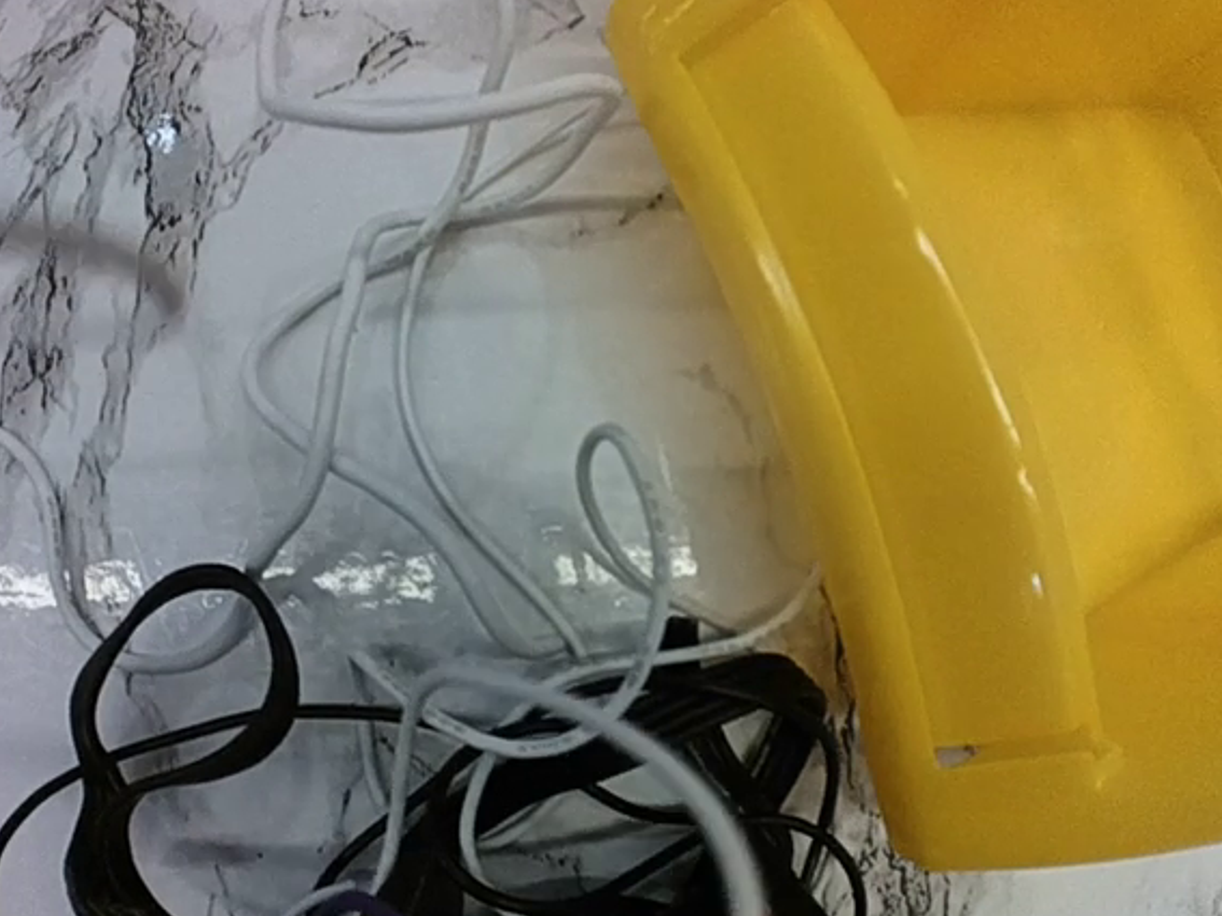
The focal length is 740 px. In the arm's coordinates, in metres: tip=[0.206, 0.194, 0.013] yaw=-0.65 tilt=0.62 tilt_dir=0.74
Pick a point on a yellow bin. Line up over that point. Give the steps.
Yellow bin: at (992, 205)
Where the gripper would land: (586, 854)
Gap right in the picture ≈ 0.079 m
Gap up in the picture ≈ 0.108 m
Picture right, in the arm's axes = (cos(yaw), sin(yaw)) = (cos(-0.65), sin(-0.65)) = (0.796, -0.605)
Picture up, in the arm's axes = (-sin(yaw), cos(yaw)) = (0.605, 0.796)
Move = gap right * picture right + gap up * picture up = 0.079 * (0.796, -0.605) + 0.108 * (0.605, 0.796) = (0.128, 0.038) m
New position = tip + move = (0.206, 0.194) + (0.128, 0.038) = (0.334, 0.232) m
Length of the move = sqrt(0.128^2 + 0.038^2) = 0.134 m
Lined up already (within 0.02 m)? 0.134 >= 0.02, so no
